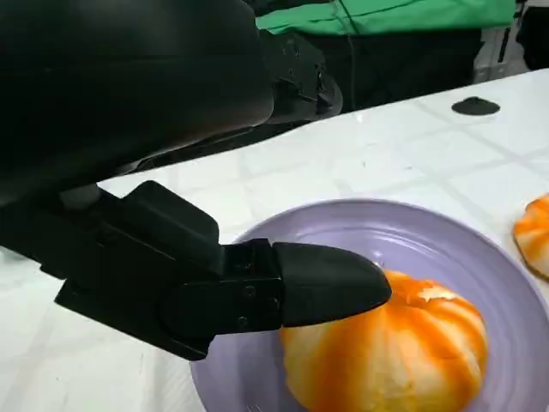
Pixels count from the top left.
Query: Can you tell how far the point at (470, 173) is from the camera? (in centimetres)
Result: 35.0
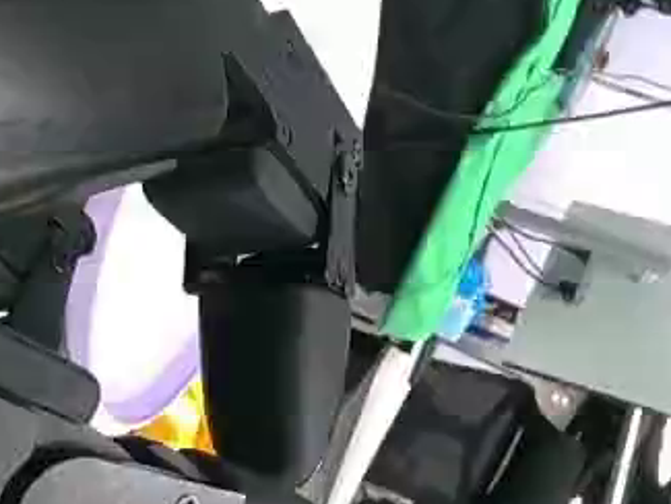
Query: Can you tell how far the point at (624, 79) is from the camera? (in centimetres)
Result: 202.5
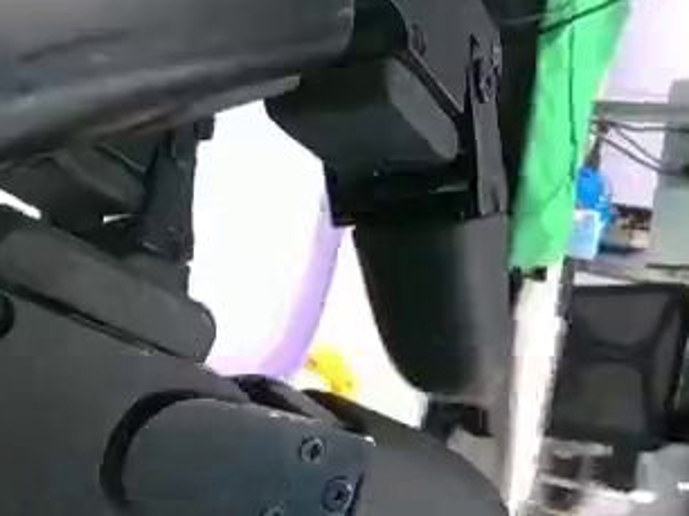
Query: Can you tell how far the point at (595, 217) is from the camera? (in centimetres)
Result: 149.3
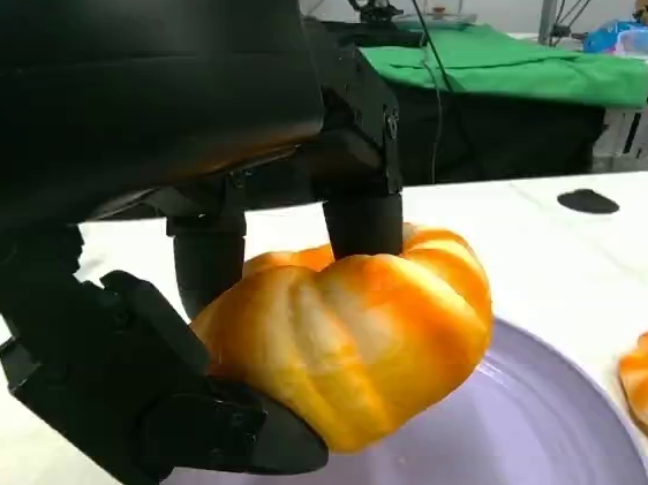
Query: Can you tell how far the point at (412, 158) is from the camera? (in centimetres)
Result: 75.8
